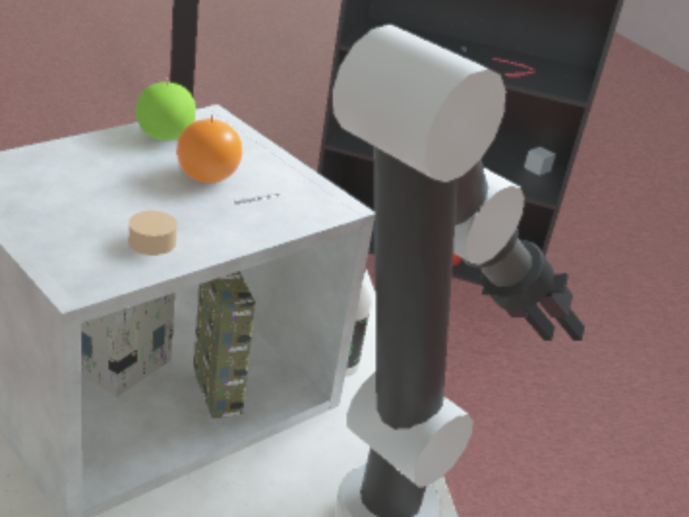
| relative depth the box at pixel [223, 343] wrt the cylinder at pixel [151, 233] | 15.4 cm |
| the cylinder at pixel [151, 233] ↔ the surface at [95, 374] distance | 30.6 cm |
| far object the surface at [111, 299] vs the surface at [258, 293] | the surface at [258, 293] |
